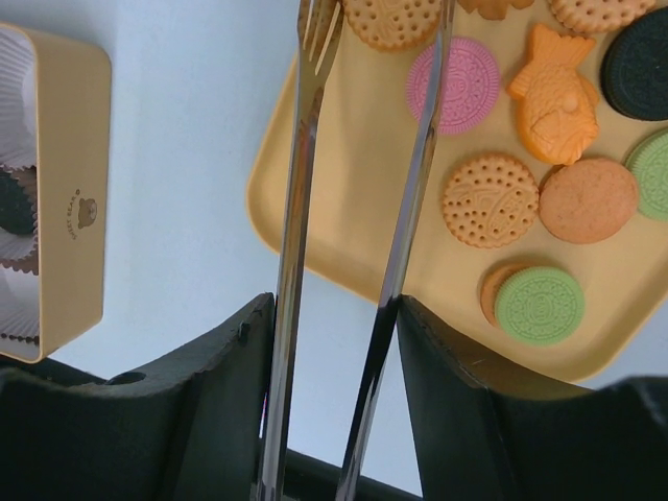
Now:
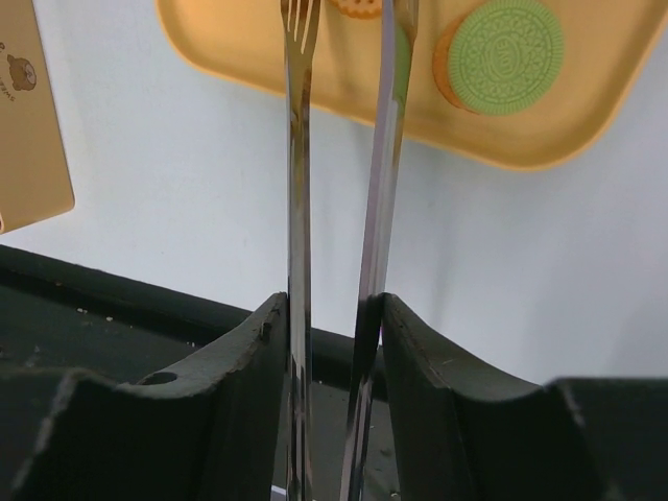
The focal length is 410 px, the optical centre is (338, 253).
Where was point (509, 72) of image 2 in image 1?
[542, 319]
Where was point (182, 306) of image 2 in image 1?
hidden
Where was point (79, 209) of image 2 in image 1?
[105, 324]
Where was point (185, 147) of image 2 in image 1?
[236, 297]
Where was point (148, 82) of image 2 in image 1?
[212, 239]
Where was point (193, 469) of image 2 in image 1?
on the gripper
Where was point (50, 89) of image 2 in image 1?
[105, 220]
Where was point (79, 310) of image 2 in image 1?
hidden
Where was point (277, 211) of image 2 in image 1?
[315, 365]
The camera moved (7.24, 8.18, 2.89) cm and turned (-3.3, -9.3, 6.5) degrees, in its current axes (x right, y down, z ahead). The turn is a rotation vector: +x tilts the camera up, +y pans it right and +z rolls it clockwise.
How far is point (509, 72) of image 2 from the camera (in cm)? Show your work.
Match in image 1: (542, 319)
Lens distortion: small
Corrected for the turn = (542, 319) rotated by (3.3, 9.3, -6.5) degrees = (637, 271)
Shift in y = 271 - 72 = 199 px
Pixels from centre = 271 - 253 = 18 px
Depth = (focal length * move down - pixels from centre * move ahead) / shift = (410 * 8.18 - 18 * 2.89) / 199 = (3353.8 - 52.02) / 199 = 3301.78 / 199 = 16.6 cm
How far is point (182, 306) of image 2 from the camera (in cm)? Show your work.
Match in image 1: hidden, so can't triangulate
Depth ≈ 30.1 cm
